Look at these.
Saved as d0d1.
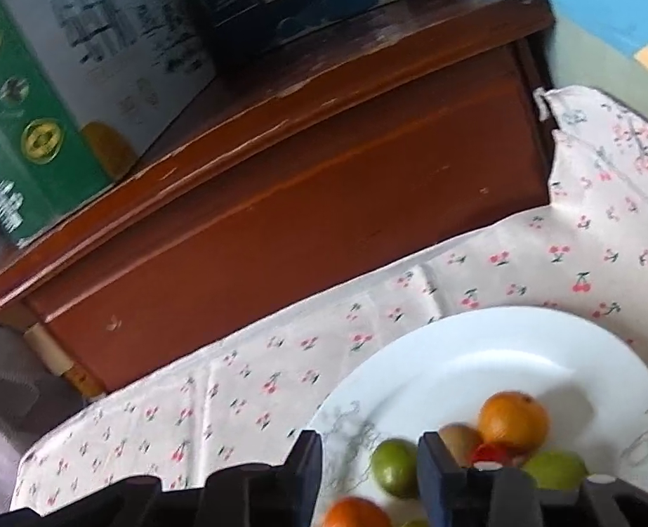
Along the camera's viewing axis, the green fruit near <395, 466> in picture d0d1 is 0.236 m out.
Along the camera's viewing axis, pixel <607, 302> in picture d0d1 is 0.284 m out.
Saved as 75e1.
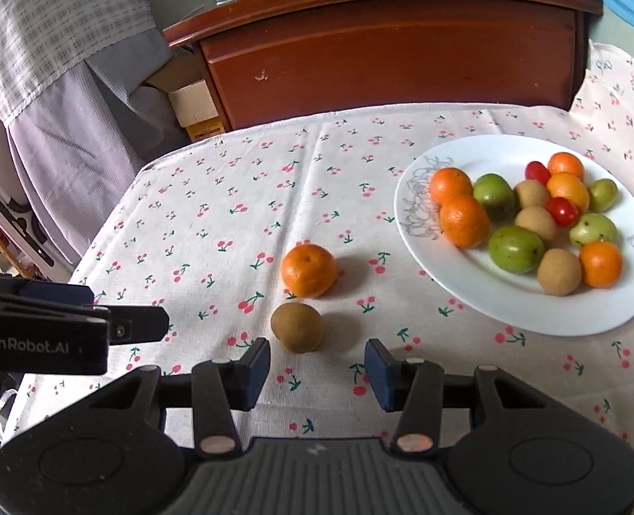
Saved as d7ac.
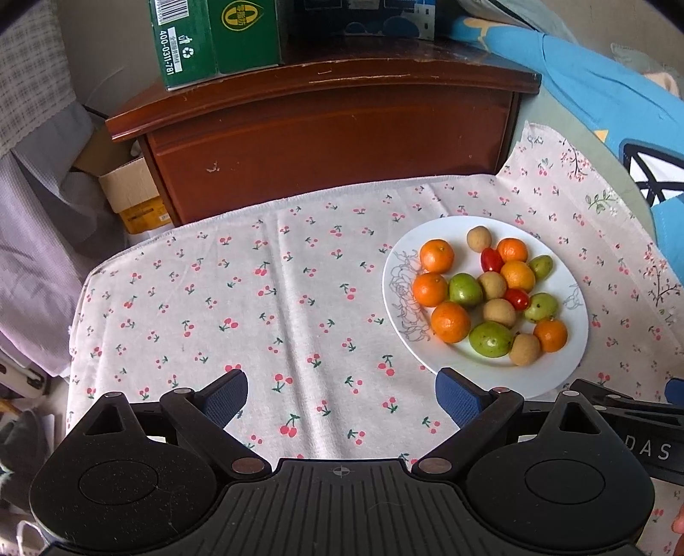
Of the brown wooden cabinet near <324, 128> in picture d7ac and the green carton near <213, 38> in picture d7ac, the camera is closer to the green carton.
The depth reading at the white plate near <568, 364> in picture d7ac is 0.214 m.
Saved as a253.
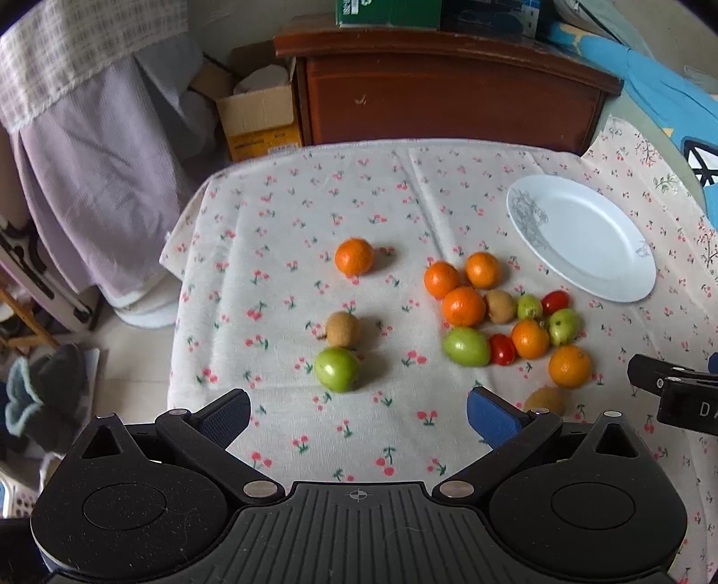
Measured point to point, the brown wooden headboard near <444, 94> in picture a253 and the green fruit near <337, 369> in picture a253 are 0.364 m apart.
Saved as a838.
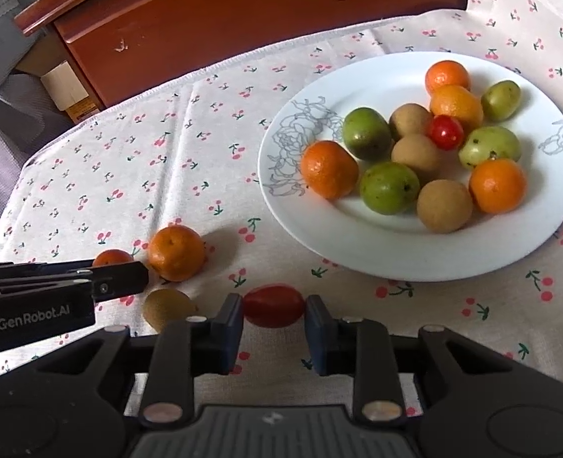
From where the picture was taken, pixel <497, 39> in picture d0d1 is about 0.303 m away.
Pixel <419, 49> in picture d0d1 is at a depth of 0.305 m.
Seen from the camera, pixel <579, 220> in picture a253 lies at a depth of 0.331 m.
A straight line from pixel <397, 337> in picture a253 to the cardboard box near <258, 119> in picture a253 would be 0.438 m long.
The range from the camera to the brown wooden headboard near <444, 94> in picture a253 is 0.353 m.
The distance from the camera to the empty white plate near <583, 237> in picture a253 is 0.313 m.
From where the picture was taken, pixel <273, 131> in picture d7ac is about 0.291 m away.
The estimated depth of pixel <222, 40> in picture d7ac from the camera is 0.196 m.
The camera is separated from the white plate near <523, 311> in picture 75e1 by 0.149 m.
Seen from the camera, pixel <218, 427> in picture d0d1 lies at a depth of 0.360 m.
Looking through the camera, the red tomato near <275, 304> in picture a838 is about 0.142 m away.
